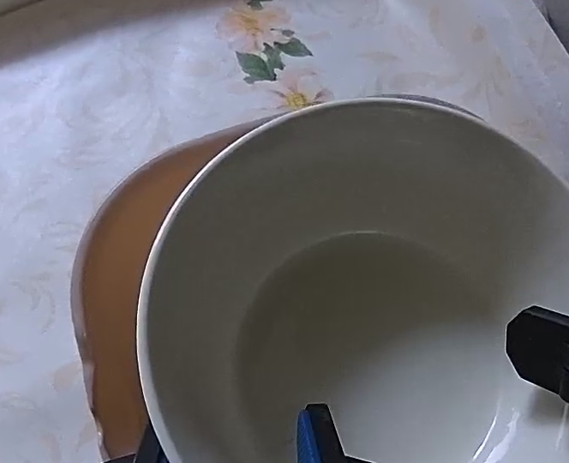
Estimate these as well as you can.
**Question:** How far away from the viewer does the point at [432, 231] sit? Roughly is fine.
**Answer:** The depth is 13 centimetres.

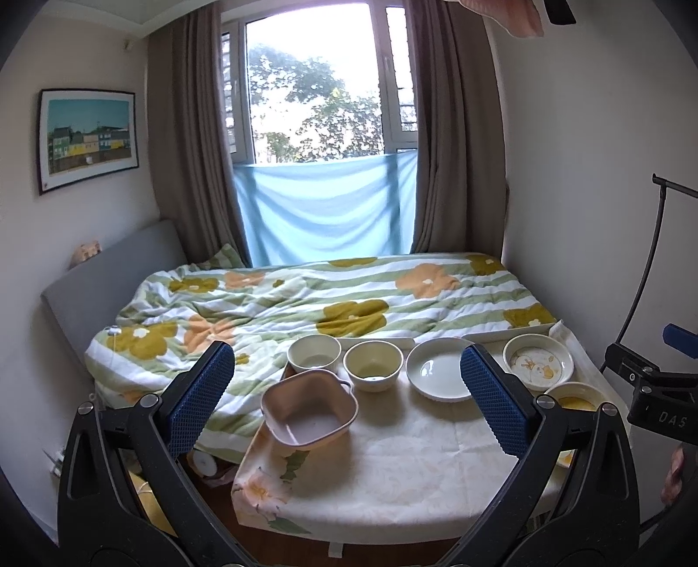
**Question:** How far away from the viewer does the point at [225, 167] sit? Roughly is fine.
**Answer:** The depth is 148 centimetres.

